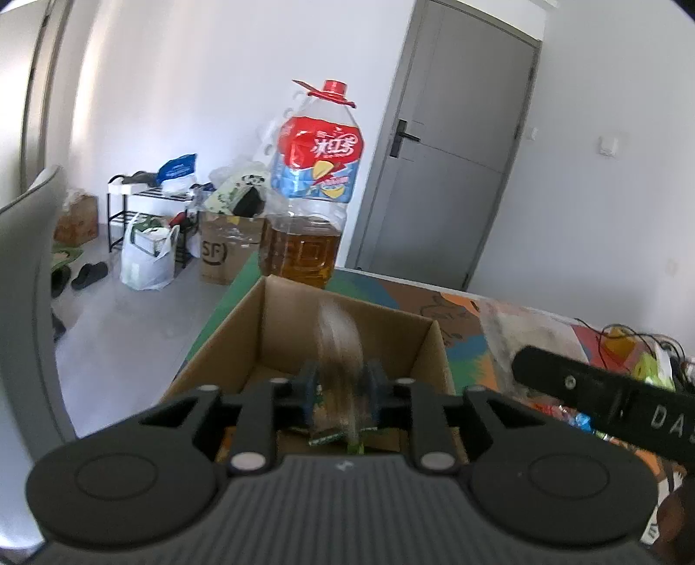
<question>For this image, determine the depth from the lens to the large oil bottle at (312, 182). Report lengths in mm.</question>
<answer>about 391mm</answer>
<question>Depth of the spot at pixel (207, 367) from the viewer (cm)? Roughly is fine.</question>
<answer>about 18cm</answer>
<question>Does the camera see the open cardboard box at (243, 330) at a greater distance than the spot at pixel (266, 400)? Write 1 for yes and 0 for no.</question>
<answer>1</answer>
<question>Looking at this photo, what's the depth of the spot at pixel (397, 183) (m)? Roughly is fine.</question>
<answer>about 1.86m</answer>
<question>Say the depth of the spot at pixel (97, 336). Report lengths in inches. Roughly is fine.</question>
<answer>about 46in</answer>
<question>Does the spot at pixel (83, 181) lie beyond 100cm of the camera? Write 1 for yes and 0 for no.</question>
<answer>1</answer>
